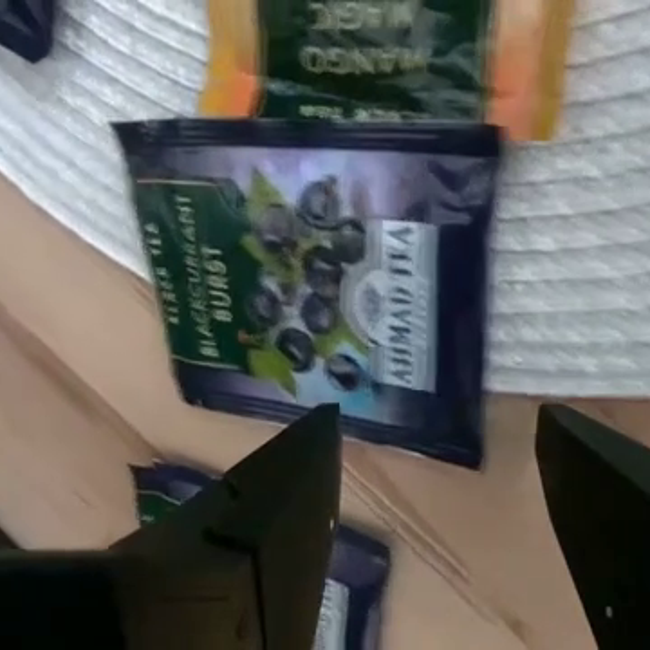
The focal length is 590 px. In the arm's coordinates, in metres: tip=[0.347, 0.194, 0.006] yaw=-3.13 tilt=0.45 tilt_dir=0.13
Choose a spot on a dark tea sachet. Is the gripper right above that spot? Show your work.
Dark tea sachet: at (316, 219)
Where the gripper would land: (469, 400)
Error right in the picture ≈ -0.034 m
Error up in the picture ≈ 0.033 m
Picture right, in the arm's axes = (cos(yaw), sin(yaw)) = (cos(-3.13), sin(-3.13)) = (-1.000, -0.012)
Picture up, in the arm's axes = (-sin(yaw), cos(yaw)) = (0.012, -1.000)
Move = error right · picture right + error up · picture up = -0.034 · (-1.000, -0.012) + 0.033 · (0.012, -1.000) = (0.034, -0.033) m
Goal = tip + move = (0.347, 0.194) + (0.034, -0.033) = (0.381, 0.161) m
Distance to move = √(0.034² + (-0.033)²) = 0.047 m
Lined up (within 0.02 m)? 0.047 ≥ 0.02, so no
